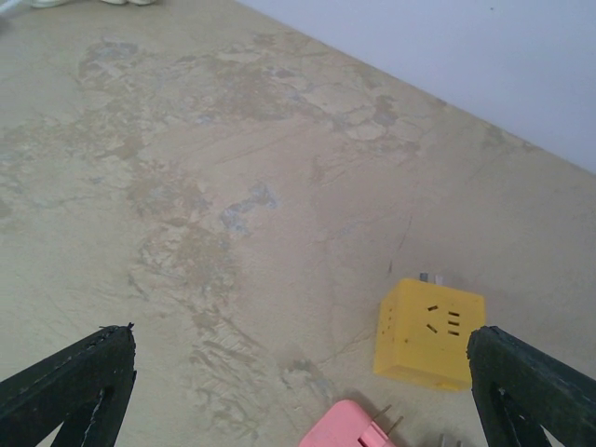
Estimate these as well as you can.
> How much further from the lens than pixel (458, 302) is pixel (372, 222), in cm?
9.3 cm
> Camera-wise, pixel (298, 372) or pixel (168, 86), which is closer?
pixel (298, 372)
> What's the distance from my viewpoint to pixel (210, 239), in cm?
31.7 cm
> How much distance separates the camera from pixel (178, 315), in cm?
28.4 cm
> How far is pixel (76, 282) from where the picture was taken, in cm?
29.0 cm
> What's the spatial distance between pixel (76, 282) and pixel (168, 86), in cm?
22.9 cm
